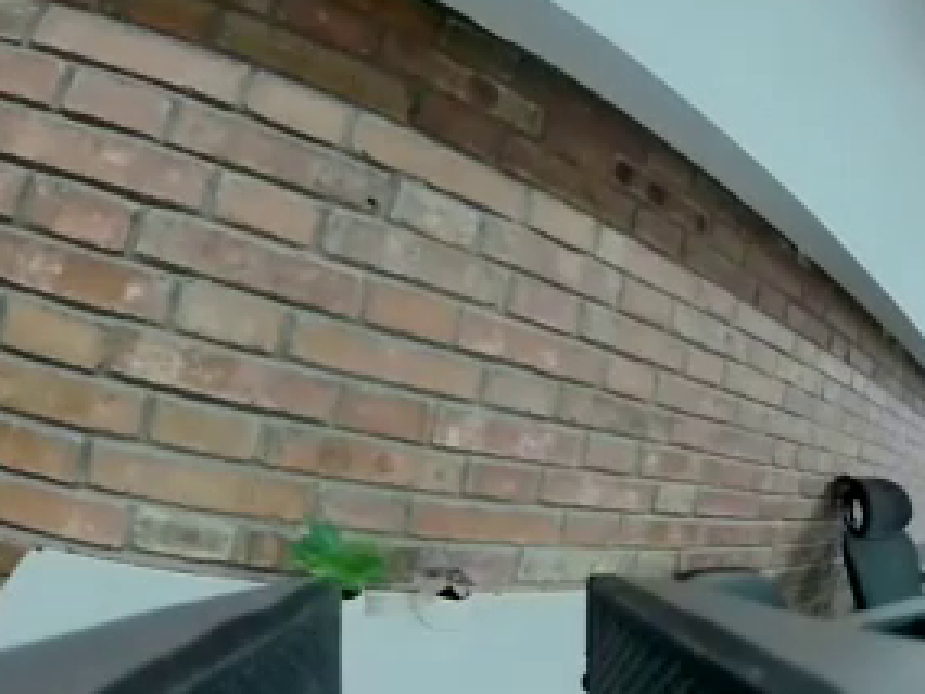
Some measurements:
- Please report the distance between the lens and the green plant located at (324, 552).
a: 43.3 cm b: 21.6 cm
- a
